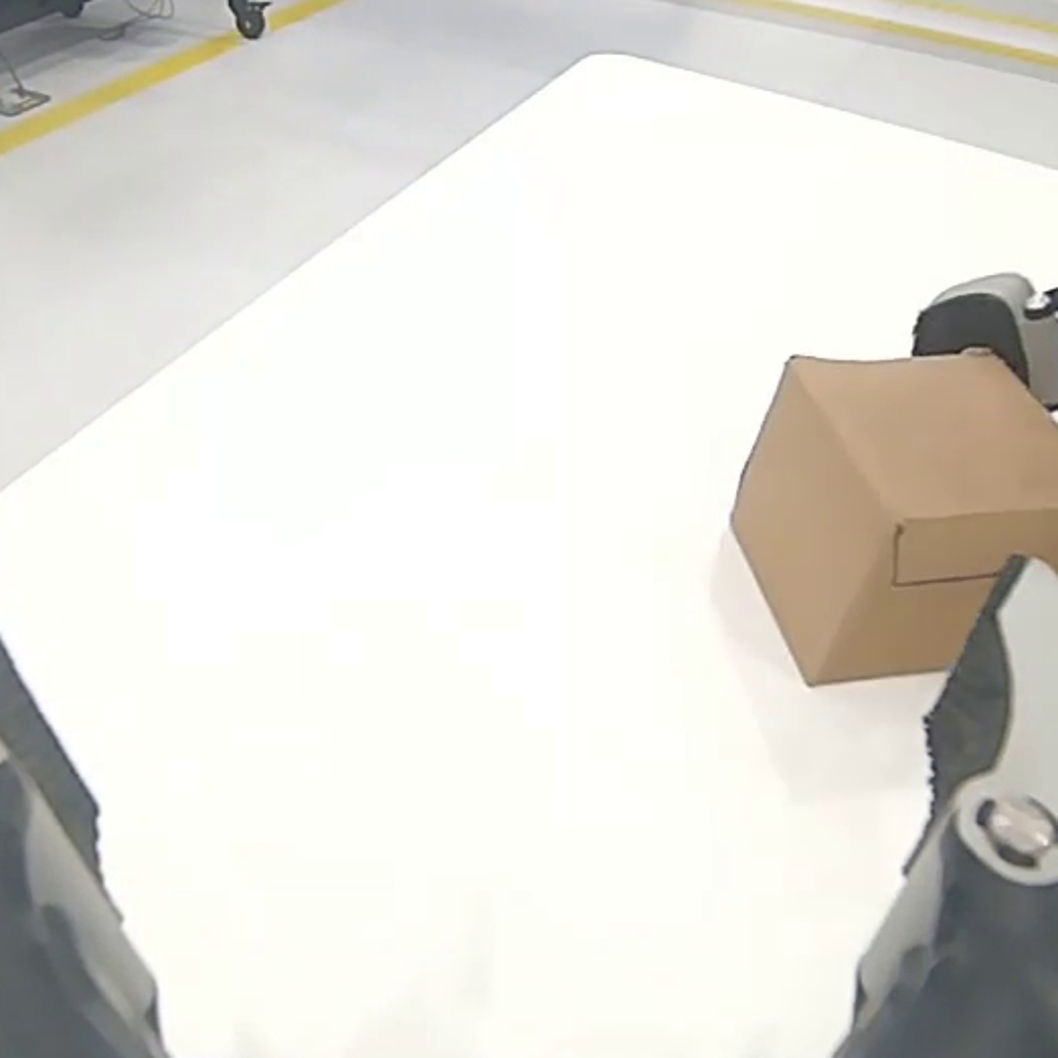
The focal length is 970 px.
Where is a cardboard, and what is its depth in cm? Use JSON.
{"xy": [893, 482], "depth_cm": 29.0}
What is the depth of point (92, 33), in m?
2.467
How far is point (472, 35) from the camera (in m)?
2.565
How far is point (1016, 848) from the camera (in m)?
0.082
